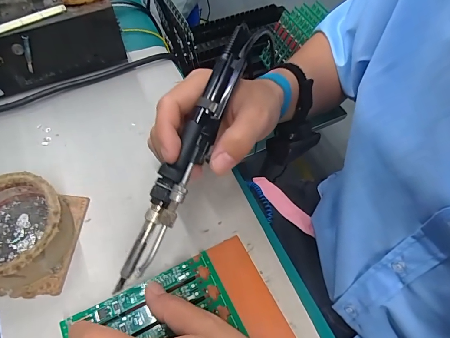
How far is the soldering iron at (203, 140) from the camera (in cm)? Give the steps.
Opposite edges: (266, 28), (113, 293)
Physical size across the line of sight ≈ 22.2 cm
Apparent size = √((266 - 113)² + (293 - 28)²) = 306 px
Focal length ≈ 310 px
Distance = focal length × physical size / apparent size = 310 × 22.2 / 306 = 22.5 cm
